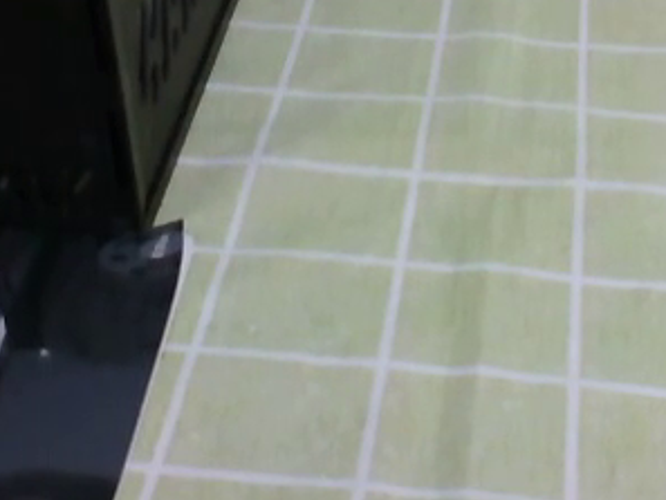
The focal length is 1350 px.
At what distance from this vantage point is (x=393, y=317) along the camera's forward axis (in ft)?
1.18

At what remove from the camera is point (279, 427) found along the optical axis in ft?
1.08

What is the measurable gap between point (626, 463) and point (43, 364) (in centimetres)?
14.6

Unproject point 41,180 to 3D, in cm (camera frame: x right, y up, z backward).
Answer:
(-8.0, 1.9, -37.3)

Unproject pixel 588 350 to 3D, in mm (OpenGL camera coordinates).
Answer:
(66, -26, -348)

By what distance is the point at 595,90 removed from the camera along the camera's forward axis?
44.2 centimetres

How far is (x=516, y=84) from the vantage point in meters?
0.45

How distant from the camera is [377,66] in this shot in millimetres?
454

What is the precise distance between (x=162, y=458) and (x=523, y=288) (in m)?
0.11

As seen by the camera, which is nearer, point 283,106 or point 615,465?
point 615,465

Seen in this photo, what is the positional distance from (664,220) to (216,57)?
0.16m

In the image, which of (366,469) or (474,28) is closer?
(366,469)

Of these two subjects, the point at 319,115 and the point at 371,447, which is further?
the point at 319,115

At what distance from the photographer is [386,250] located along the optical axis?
0.38 meters

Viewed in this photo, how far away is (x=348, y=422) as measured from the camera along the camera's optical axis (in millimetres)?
330

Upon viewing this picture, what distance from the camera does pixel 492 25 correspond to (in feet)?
1.56

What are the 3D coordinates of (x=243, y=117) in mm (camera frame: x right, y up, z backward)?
(-28, 42, -431)

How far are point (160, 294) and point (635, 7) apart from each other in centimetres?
21.8

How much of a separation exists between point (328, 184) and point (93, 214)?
7.0 cm

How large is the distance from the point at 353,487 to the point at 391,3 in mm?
225

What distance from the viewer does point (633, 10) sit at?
0.48 meters
